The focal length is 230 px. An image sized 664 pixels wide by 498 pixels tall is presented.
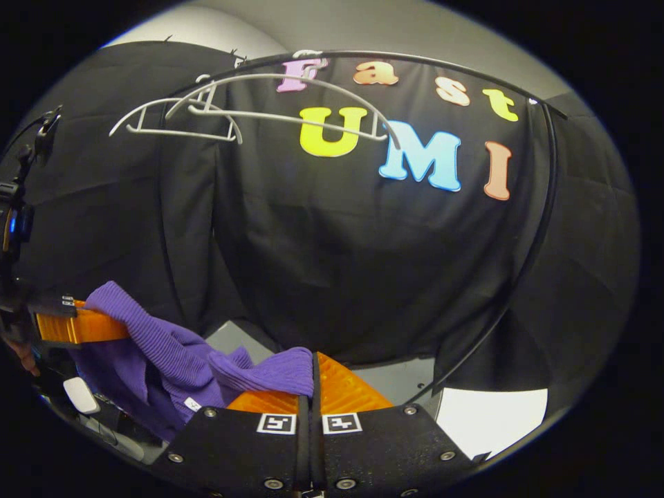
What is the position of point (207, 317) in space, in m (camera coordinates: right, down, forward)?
(-0.747, 0.472, 1.137)

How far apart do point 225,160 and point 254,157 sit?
21.9cm

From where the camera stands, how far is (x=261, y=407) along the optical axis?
0.078 m

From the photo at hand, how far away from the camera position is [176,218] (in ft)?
3.476

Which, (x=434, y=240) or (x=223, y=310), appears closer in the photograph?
(x=434, y=240)

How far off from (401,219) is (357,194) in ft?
0.756

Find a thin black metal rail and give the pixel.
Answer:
(416, 59)

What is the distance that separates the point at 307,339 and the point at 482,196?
3.928 ft

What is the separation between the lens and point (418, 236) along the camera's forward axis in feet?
3.025

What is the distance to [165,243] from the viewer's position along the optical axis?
3.244 ft

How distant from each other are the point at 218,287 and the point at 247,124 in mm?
1119

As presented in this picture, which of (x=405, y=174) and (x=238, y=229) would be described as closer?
(x=405, y=174)

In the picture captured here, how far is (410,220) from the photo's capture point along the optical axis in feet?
3.011

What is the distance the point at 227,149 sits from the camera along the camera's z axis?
1073 millimetres

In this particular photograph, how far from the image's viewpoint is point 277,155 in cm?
100.3

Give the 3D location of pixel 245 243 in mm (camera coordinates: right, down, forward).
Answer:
(-450, -33, 1100)

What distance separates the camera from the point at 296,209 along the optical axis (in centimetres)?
102.5
